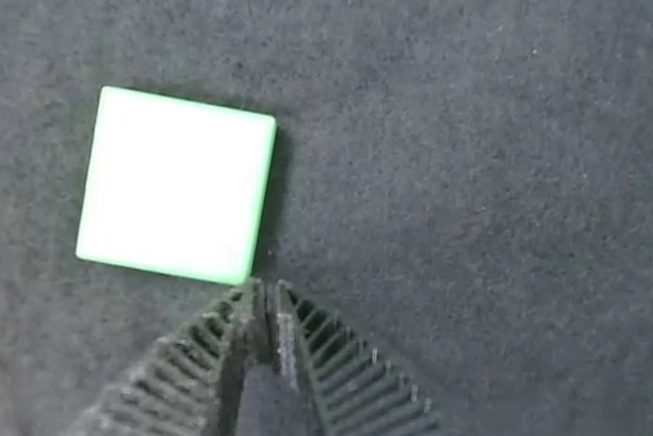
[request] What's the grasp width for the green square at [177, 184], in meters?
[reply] 0.036 meters
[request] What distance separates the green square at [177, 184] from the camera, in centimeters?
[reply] 12.0 centimeters
